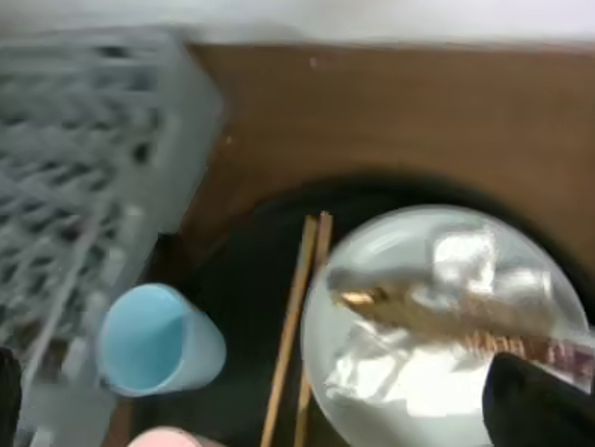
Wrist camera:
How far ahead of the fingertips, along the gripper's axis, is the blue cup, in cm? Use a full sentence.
The gripper's remaining advance to be level with the blue cup is 22.9 cm.
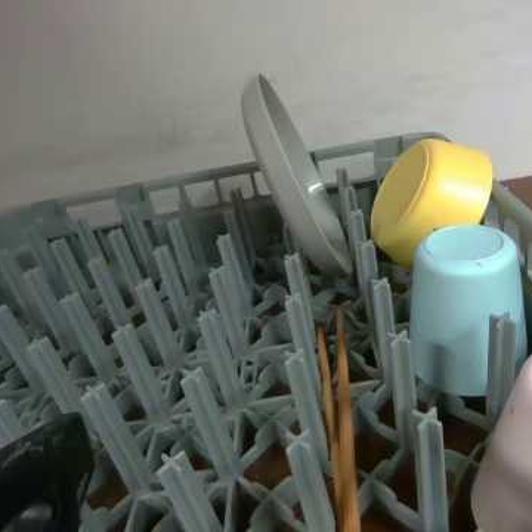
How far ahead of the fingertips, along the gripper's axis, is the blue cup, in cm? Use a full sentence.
The gripper's remaining advance to be level with the blue cup is 15.9 cm.
